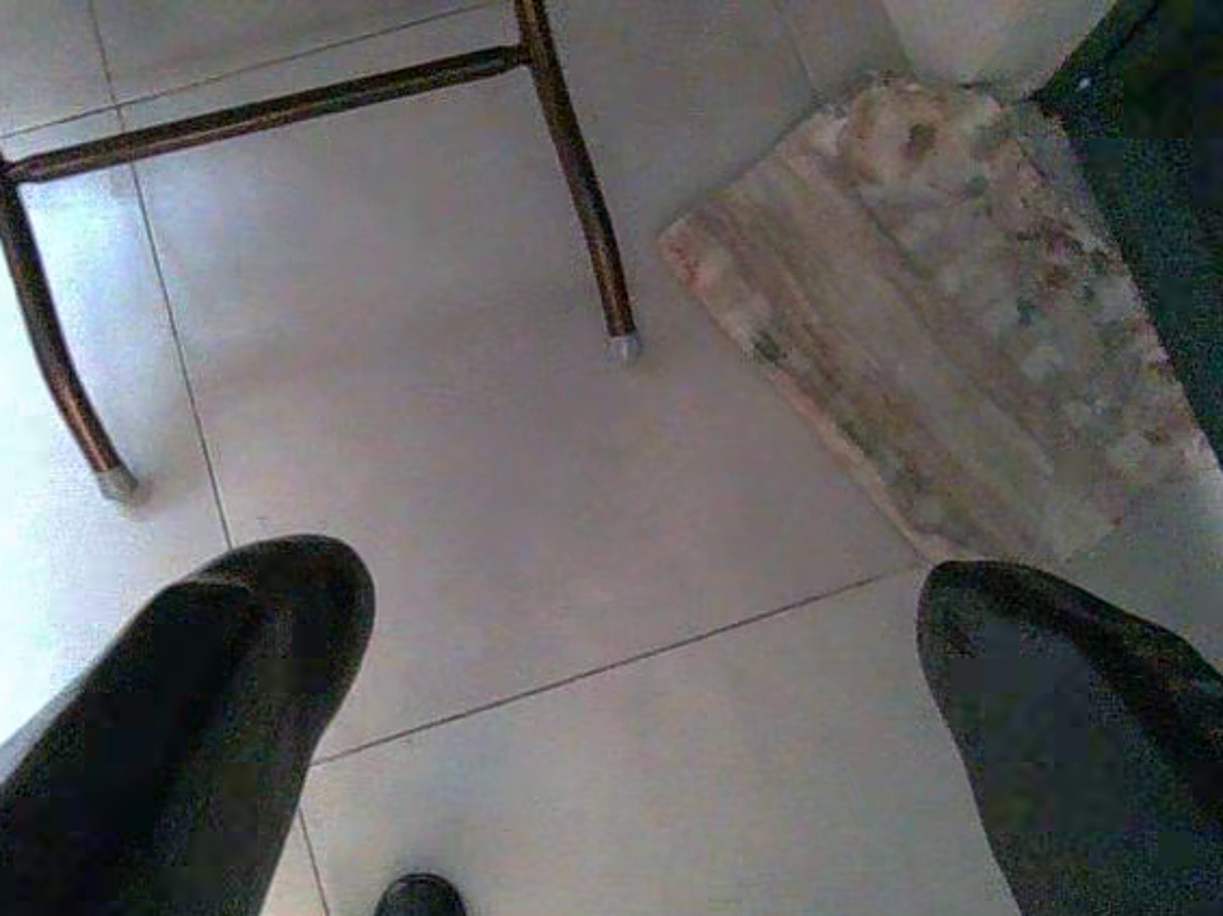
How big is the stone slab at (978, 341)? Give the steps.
True size ≈ 40.2 cm
Endpoints: (805, 122), (1120, 522)
Size in pixels = √((1120 - 805)² + (522 - 122)²) = 509 px
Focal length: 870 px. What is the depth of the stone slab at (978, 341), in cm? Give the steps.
Depth = focal length · true size / size in pixels = 870 · 40.2 / 509 = 68.7 cm
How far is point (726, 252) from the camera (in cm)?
68.8
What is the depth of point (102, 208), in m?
0.686
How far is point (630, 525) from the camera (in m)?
0.649
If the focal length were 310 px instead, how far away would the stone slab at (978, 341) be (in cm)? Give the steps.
Depth = focal length · true size / size in pixels = 310 · 40.2 / 509 = 24.5 cm
